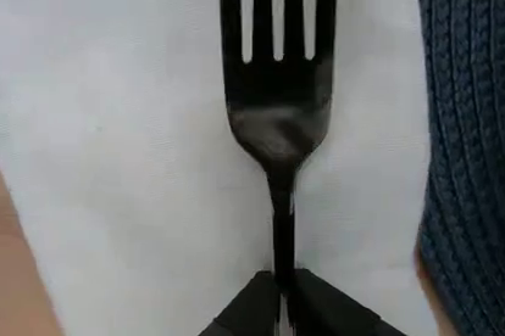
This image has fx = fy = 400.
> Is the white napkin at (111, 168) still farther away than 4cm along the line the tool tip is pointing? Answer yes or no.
no
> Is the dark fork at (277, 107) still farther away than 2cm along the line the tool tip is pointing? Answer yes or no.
no
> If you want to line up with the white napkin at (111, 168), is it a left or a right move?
left
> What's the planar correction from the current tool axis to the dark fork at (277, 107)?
0.2cm left, 4.8cm up
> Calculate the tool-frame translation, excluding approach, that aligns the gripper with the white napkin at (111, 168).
5.3cm left, 2.8cm up
